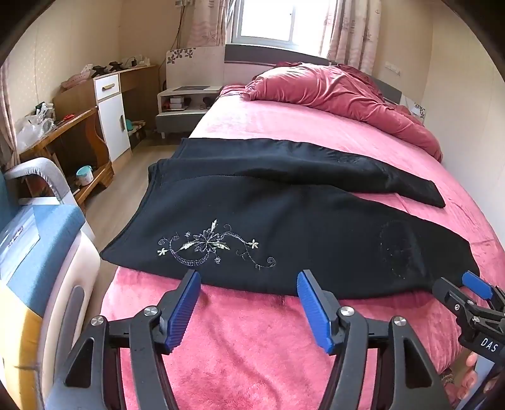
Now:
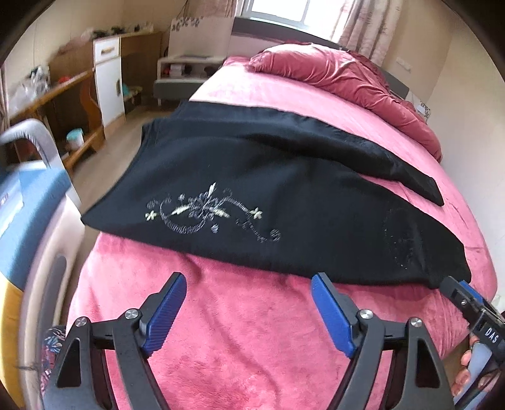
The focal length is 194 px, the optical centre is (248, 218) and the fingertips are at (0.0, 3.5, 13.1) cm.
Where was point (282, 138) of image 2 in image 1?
[275, 171]
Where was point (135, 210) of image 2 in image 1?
[148, 248]
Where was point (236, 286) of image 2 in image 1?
[239, 309]
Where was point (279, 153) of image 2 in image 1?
[274, 184]
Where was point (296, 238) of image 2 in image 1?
[291, 263]
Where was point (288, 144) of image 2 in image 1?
[282, 176]
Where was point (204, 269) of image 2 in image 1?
[210, 295]
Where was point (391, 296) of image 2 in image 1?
[390, 306]
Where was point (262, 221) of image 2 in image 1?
[259, 250]
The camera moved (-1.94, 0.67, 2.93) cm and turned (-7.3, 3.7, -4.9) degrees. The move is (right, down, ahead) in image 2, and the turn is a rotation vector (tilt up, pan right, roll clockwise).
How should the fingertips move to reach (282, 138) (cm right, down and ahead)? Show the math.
Same point in image 1: (275, 171)
Lens distortion: small
With the camera's turn undone = (275, 171) rotated by (7.3, -3.7, 4.9) degrees = (268, 146)
Disparity in x = 268 - 282 = -14 px
Pixels from centre = 268 - 248 = 20 px
Depth = (focal length * move right - pixels from centre * move ahead) / disparity = (194 * (-1.94) - 20 * 2.93) / (-14) = (-376.36 - 58.6) / (-14) = -434.96 / (-14) = 31.1 cm
Right of the camera ≈ 5.8 cm
Down from the camera ≈ -13.8 cm
From the fingertips = (right, down, depth) - fingertips = (5.8, -13.8, 31.1) - (0.0, 3.5, 13.1) = (5.8, -17.3, 18.0) cm
Between the fingers? no
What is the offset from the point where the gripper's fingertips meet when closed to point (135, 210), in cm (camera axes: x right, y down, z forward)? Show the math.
Same point in image 1: (148, 248)
Lens distortion: too large to triangulate
Estimated depth ≈ 19.6 cm
Right of the camera ≈ -12.9 cm
Down from the camera ≈ -0.9 cm
From the fingertips = (right, down, depth) - fingertips = (-12.9, -0.9, 19.6) - (0.0, 3.5, 13.1) = (-12.9, -4.4, 6.5) cm
Between the fingers? no
